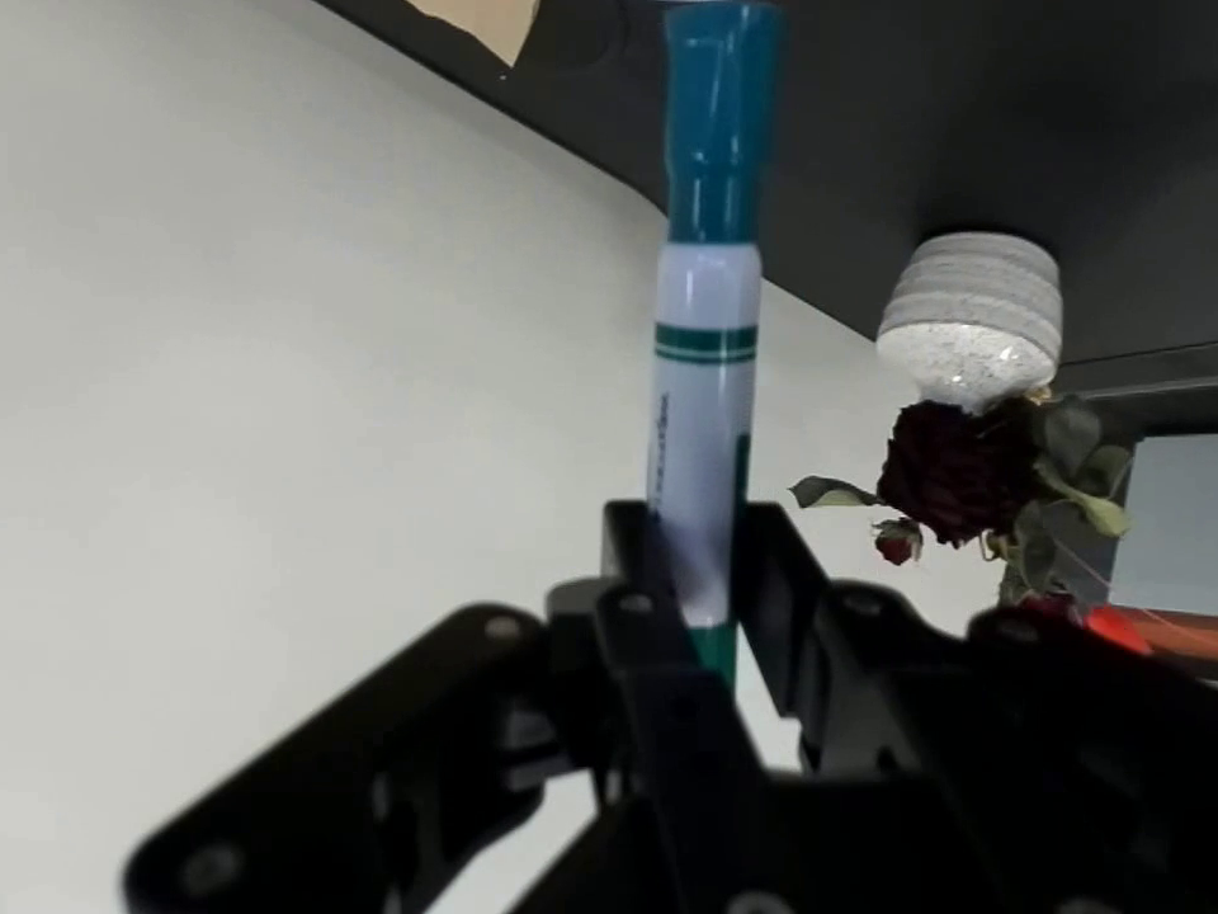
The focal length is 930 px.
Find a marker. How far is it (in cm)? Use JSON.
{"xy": [703, 243], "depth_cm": 14.4}
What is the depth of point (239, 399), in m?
0.518
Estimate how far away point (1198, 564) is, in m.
2.922
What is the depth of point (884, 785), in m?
0.094
